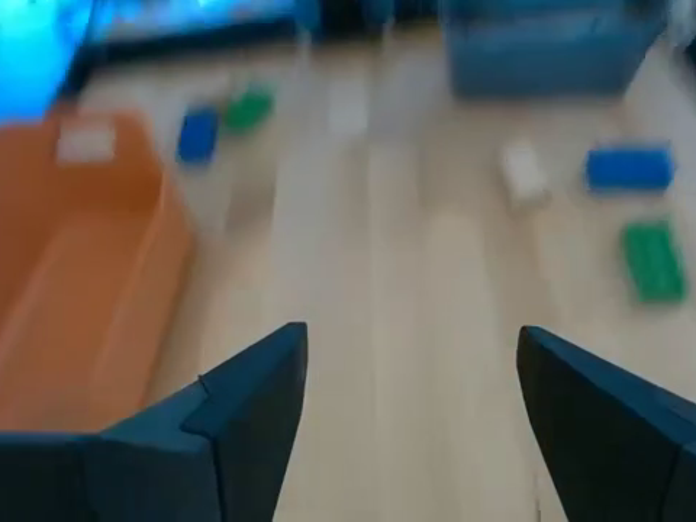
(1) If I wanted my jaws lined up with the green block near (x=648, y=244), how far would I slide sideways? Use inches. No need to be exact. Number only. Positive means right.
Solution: +8
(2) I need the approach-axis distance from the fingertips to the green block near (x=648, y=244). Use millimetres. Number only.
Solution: 240
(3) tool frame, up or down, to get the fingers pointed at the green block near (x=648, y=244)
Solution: down
